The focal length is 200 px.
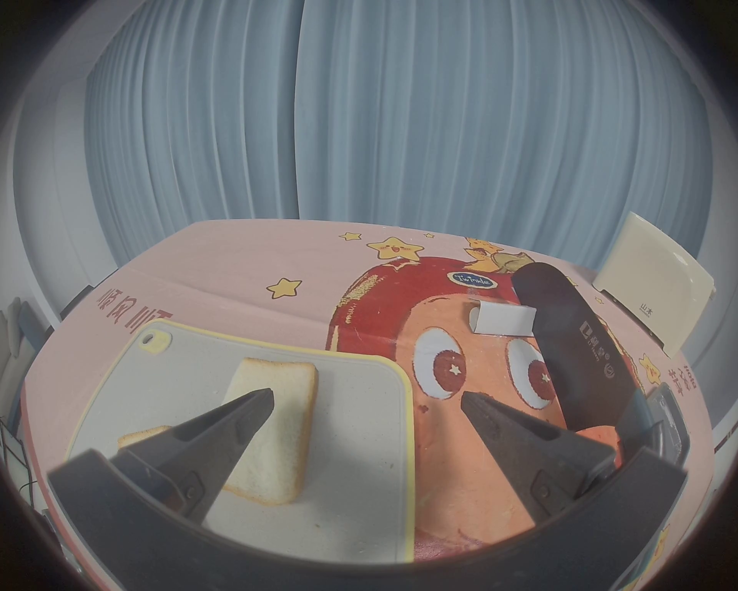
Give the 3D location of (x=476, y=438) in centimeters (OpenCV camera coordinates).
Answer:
(6.4, 8.5, 9.4)

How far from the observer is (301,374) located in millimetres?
124

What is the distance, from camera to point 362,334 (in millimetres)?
159

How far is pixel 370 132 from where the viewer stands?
65.7cm

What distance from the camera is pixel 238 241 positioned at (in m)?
0.302

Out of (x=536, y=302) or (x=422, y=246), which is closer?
(x=536, y=302)

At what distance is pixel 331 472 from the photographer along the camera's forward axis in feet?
0.259

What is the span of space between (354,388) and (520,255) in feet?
1.229

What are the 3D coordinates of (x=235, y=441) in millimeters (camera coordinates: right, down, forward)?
(-53, 59, 60)

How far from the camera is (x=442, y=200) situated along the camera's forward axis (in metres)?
0.748

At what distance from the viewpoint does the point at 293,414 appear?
10.2cm

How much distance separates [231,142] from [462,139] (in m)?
1.027

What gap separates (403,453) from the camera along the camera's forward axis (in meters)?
0.088

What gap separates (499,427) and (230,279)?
0.274 meters

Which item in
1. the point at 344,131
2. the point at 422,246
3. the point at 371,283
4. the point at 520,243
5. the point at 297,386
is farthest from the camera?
the point at 520,243

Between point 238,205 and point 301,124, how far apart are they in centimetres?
53.8

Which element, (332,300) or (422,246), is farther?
(422,246)

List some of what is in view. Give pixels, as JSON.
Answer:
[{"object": "dark knife blade", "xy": [572, 335]}]
